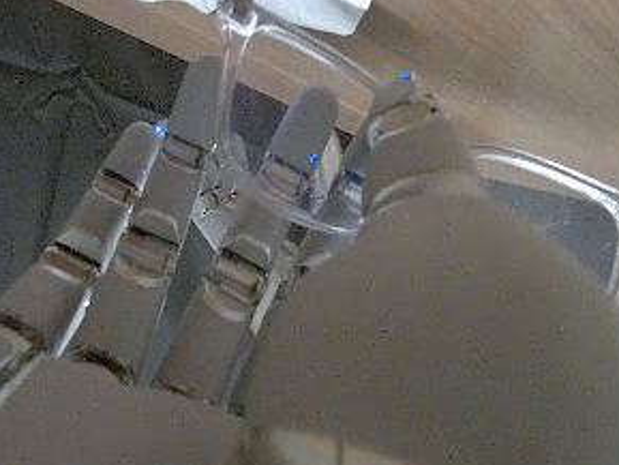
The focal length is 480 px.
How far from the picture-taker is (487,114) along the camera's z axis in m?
0.448

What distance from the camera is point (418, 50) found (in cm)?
34.2

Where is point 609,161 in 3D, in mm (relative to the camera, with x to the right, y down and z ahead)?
(251, -53, 486)

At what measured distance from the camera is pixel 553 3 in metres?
0.235

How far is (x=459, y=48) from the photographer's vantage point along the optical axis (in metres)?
0.316

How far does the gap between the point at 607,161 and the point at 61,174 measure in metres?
0.564

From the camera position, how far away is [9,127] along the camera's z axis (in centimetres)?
50.2

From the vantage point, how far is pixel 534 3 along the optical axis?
0.782 ft

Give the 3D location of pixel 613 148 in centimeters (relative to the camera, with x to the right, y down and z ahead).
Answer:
(23.2, -5.7, 44.4)

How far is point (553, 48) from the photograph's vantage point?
281 mm

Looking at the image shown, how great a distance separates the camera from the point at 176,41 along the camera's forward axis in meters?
0.532
